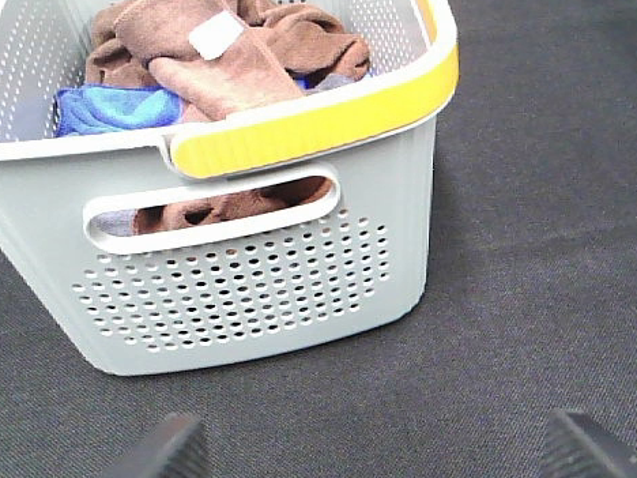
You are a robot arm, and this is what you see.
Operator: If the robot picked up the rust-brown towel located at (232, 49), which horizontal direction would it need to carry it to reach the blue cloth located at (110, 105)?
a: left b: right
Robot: a
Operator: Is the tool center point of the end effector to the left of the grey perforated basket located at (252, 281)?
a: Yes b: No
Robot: b
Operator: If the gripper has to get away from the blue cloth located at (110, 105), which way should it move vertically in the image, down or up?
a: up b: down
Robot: b
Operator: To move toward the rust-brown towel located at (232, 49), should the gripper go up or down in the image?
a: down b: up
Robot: b
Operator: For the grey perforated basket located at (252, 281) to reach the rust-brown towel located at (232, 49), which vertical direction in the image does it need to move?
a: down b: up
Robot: b
